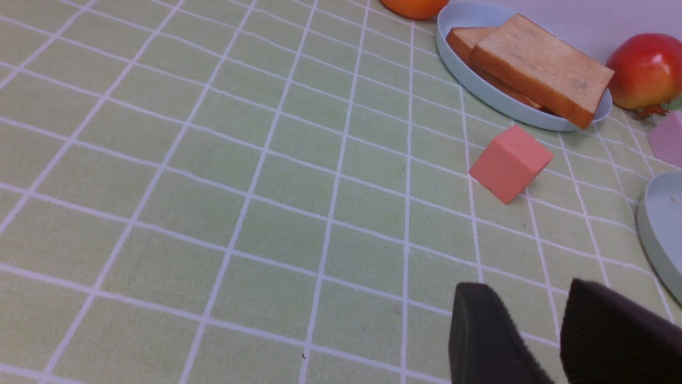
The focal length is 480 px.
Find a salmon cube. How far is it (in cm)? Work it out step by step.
Position in the image: (510, 163)
Edges: (488, 189), (532, 137)
Size in the image = sqrt((532 - 488)**2 + (189 - 137)**2) = 68 px
Physical size ~ 4.7 cm
Distance from the camera = focal length * physical size / size in the image = 480 * 4.7 / 68 = 33.2 cm
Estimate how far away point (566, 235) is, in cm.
33.6
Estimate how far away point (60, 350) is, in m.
0.184
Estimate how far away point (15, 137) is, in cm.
23.9
